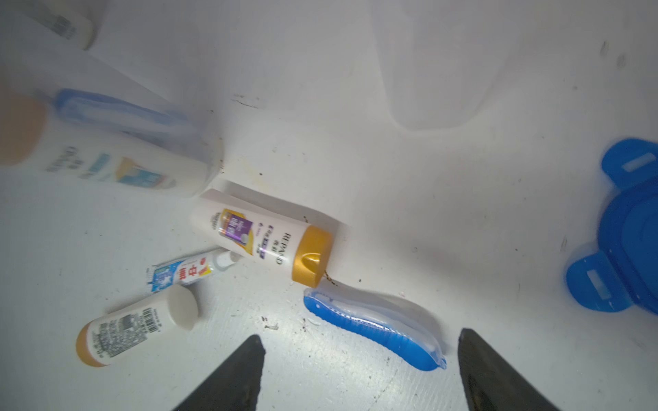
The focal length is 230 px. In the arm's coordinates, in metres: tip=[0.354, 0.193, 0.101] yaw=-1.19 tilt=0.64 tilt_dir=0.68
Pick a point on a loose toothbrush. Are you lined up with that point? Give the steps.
Loose toothbrush: pixel (374, 327)
Spot straight below the gripper: (371, 303)
Gap right in the picture: about 0.003 m
Gap up in the picture: about -0.013 m
Picture right, in the arm's axes = (cos(yaw), sin(yaw)) = (cos(-1.19), sin(-1.19)) = (0.372, -0.928)
Picture up, in the arm's axes = (-sin(yaw), cos(yaw)) = (0.928, 0.372)
Move = gap right * picture right + gap up * picture up = 0.003 * (0.372, -0.928) + (-0.013) * (0.928, 0.372) = (-0.011, -0.008) m
New position = tip + move = (0.354, 0.193) + (-0.011, -0.008) = (0.343, 0.185) m
Length of the move = sqrt((-0.011)^2 + (-0.008)^2) = 0.014 m
Lined up (within 0.02 m)? 0.014 < 0.02, so yes
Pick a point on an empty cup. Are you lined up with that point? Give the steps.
Empty cup: pixel (430, 106)
Spot straight below the gripper: (371, 303)
Gap right in the picture: about 0.048 m
Gap up in the picture: about 0.142 m
Picture right, in the arm's axes = (cos(yaw), sin(yaw)) = (cos(-1.19), sin(-1.19)) = (0.372, -0.928)
Picture up, in the arm's axes = (-sin(yaw), cos(yaw)) = (0.928, 0.372)
Move = gap right * picture right + gap up * picture up = 0.048 * (0.372, -0.928) + 0.142 * (0.928, 0.372) = (0.150, 0.008) m
New position = tip + move = (0.354, 0.193) + (0.150, 0.008) = (0.504, 0.201) m
Length of the move = sqrt(0.150^2 + 0.008^2) = 0.150 m
Lined up (within 0.02 m)? 0.150 >= 0.02, so no
